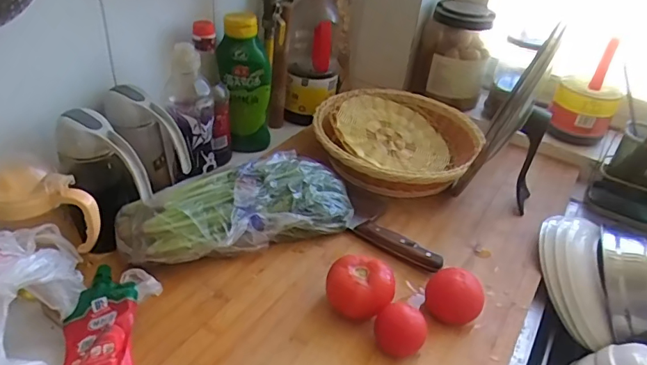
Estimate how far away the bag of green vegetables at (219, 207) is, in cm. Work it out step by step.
Edges: (114, 231), (344, 183)
Real size ≈ 31.5 cm
Apparent size = √((344 - 114)² + (231 - 183)²) = 235 px
Focal length ≈ 480 px
Depth = focal length × real size / apparent size = 480 × 31.5 / 235 = 64.3 cm
